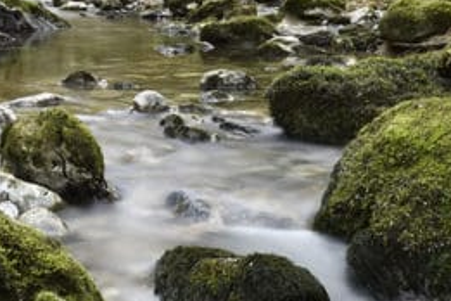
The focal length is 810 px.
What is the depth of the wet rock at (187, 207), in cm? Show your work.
Opposite edges: (165, 197), (209, 216)
Physical size ≈ 27.4 cm
Apparent size = sqrt((209 - 165)^2 + (216 - 197)^2) = 48 px
Depth = focal length * physical size / apparent size = 810 * 27.4 / 48 = 462.4 cm
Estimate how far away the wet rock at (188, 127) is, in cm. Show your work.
Opposite edges: (158, 124), (212, 133)
Physical size ≈ 41.3 cm
Apparent size = sqrt((212 - 158)^2 + (133 - 124)^2) = 55 px
Depth = focal length * physical size / apparent size = 810 * 41.3 / 55 = 608.2 cm
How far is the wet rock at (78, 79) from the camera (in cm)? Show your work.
Opposite edges: (61, 80), (99, 80)
Physical size ≈ 37.9 cm
Apparent size = 99 - 61 = 38 px
Depth = focal length * physical size / apparent size = 810 * 37.9 / 38 = 807.9 cm
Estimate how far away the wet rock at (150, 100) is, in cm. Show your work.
Opposite edges: (132, 102), (168, 102)
Physical size ≈ 32.0 cm
Apparent size = 168 - 132 = 36 px
Depth = focal length * physical size / apparent size = 810 * 32.0 / 36 = 720.0 cm
